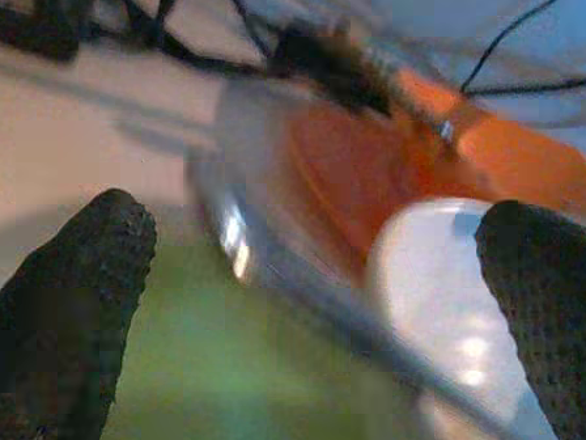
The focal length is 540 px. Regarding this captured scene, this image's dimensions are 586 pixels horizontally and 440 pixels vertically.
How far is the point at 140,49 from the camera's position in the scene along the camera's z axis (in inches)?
13.19

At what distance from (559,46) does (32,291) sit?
453 mm

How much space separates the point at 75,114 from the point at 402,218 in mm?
179

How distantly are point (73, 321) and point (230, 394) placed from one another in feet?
0.365

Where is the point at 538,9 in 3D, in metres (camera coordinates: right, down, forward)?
(0.193, -0.165, 0.414)

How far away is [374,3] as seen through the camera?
0.444 meters

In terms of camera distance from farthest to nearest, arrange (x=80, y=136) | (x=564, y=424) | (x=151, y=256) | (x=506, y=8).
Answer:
(x=506, y=8) → (x=80, y=136) → (x=151, y=256) → (x=564, y=424)

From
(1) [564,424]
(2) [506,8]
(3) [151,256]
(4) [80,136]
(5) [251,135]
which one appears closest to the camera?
(1) [564,424]

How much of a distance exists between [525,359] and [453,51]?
39.9 cm

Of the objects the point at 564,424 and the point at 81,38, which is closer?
the point at 564,424

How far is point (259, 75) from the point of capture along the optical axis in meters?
0.383

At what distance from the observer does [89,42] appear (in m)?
0.314

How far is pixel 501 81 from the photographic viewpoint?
43.8cm

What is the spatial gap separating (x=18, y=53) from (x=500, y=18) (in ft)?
1.173

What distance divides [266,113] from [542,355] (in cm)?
28.2

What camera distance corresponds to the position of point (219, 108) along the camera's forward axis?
0.327m

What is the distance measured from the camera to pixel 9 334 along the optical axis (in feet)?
0.206

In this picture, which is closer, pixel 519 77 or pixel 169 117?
pixel 169 117

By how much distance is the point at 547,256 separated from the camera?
0.287 feet

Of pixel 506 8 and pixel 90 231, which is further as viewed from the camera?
pixel 506 8

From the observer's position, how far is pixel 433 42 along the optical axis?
441mm

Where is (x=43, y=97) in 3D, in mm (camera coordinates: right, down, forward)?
(-126, -61, 257)

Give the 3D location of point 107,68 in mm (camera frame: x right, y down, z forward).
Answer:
(-110, -89, 302)
